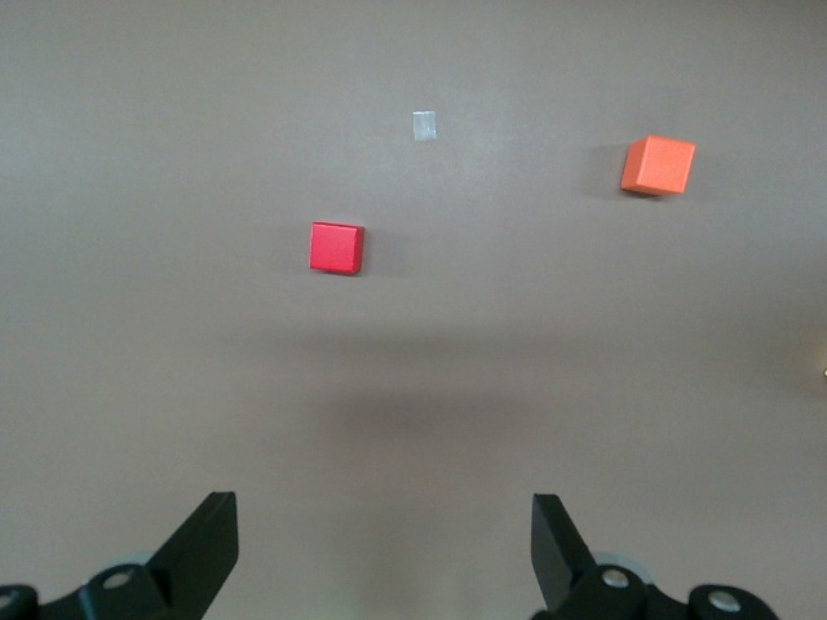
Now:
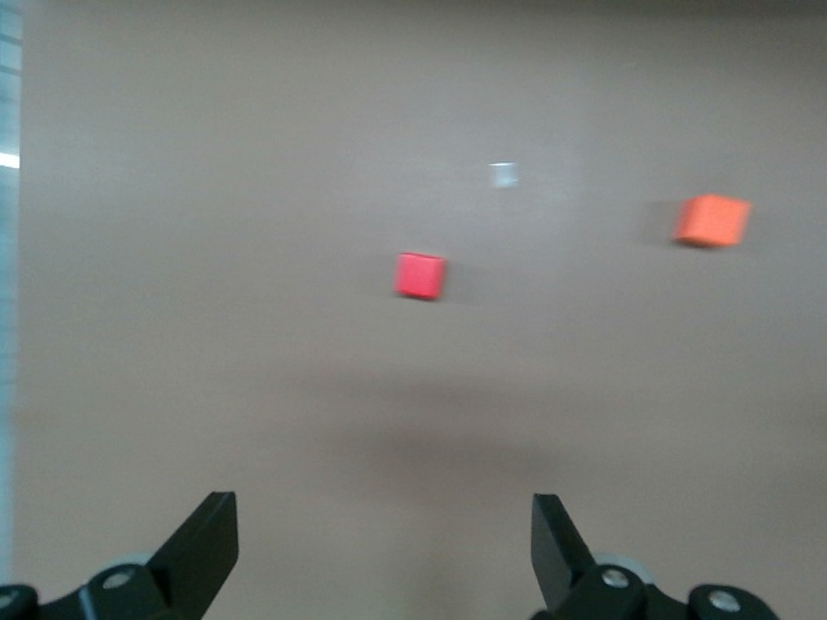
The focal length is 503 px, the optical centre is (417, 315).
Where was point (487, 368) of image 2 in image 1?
[423, 346]
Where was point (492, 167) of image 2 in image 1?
[413, 117]
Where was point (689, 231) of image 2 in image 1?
[635, 179]
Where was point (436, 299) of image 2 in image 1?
[357, 273]
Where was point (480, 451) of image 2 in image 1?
[421, 436]
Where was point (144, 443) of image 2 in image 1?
[45, 457]
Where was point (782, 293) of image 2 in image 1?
[735, 243]
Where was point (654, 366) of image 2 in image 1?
[603, 330]
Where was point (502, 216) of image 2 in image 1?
[426, 173]
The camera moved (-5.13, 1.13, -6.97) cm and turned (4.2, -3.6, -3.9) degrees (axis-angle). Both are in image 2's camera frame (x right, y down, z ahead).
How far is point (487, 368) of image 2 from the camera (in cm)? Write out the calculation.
Match in image 1: (423, 346)
Lens distortion: small
With the camera's turn undone = (423, 346) rotated by (-4.2, 3.6, 3.9) degrees = (451, 385)
Parallax in x = 451 - 487 = -36 px
Pixels from centre = 451 - 417 = 34 px
Depth = (focal length · move right - pixels from centre · move ahead) / parallax = (503 · (-5.13) - 34 · (-6.97)) / (-36) = (-2580.39 - (-236.98)) / (-36) = -2343.41 / (-36) = 65.1 cm
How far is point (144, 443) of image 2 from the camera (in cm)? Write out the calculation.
Match in image 1: (45, 457)
Lens distortion: small
With the camera's turn undone = (45, 457) rotated by (-4.2, 3.6, 3.9) degrees = (75, 466)
Parallax in x = 75 - 144 = -69 px
Pixels from centre = 75 - 417 = -342 px
Depth = (focal length · move right - pixels from centre · move ahead) / parallax = (503 · (-5.13) - (-342) · (-6.97)) / (-69) = (-2580.39 - 2383.74) / (-69) = -4964.13 / (-69) = 71.9 cm
